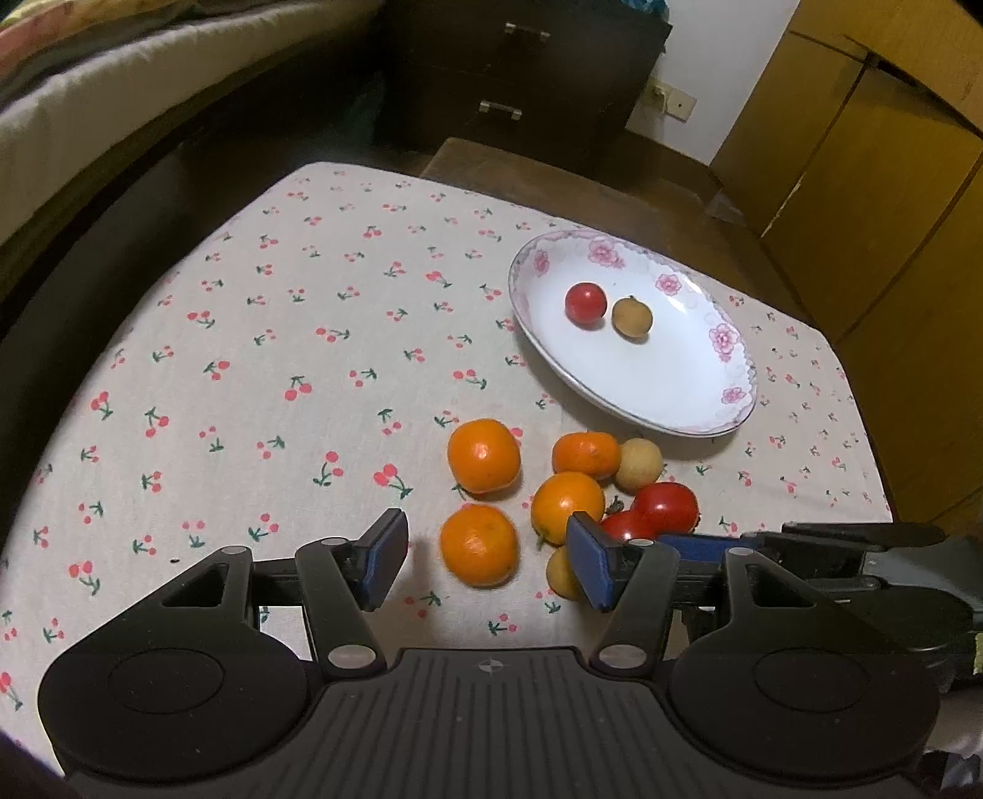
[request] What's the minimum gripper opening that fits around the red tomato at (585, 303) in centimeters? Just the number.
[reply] 2.8
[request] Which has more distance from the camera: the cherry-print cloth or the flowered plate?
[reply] flowered plate
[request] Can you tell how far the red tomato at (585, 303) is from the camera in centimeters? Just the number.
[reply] 29.1
